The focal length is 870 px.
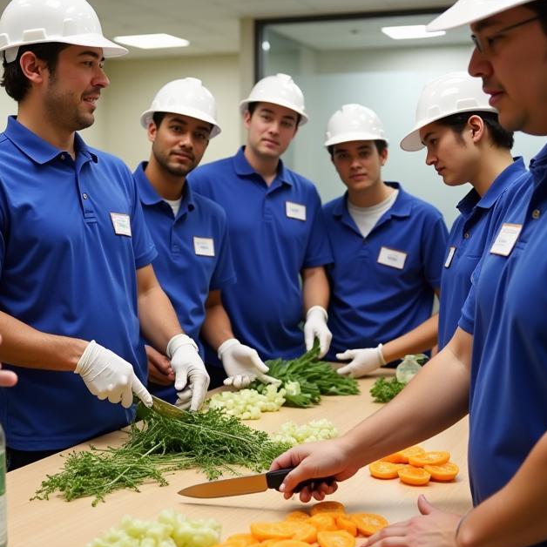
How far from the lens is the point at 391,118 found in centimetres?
859

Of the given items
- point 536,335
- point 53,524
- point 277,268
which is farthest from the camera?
point 277,268

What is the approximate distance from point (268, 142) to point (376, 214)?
2.03 ft

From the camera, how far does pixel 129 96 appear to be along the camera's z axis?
489 inches

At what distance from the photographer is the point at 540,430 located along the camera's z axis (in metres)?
1.37

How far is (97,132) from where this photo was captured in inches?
494

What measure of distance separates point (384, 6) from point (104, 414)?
7033mm

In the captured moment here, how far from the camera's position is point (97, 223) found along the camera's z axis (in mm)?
2437

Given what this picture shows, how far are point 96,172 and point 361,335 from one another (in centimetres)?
180

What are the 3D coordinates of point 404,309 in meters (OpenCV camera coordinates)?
(0.60, 0.17, 4.00)

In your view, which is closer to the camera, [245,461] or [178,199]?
[245,461]

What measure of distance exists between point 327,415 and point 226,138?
984cm

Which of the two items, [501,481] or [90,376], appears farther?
[90,376]

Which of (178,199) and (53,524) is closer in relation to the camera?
(53,524)

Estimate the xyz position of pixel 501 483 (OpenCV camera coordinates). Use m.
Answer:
(0.37, 0.35, 1.44)

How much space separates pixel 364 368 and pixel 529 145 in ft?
16.4

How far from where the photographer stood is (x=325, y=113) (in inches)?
350

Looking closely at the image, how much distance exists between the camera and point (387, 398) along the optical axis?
305cm

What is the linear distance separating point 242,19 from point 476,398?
27.1ft

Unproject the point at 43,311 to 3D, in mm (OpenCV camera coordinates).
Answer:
(-625, 103, 2325)

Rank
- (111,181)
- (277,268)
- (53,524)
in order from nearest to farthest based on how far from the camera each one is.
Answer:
1. (53,524)
2. (111,181)
3. (277,268)

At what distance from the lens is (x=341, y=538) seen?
163 centimetres

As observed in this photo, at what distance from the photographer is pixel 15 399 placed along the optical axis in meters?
2.31
